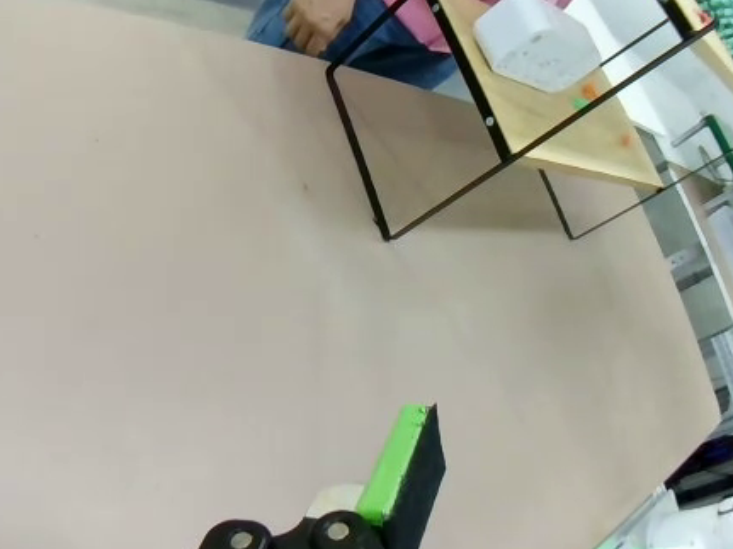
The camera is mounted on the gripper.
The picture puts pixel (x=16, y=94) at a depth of 43.5 cm.
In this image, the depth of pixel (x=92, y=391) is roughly 38.7 cm.
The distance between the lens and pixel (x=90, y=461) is 35.9 cm.
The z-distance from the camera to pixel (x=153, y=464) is 39.9 cm.
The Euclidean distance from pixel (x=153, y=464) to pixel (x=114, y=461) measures 3.2 cm.
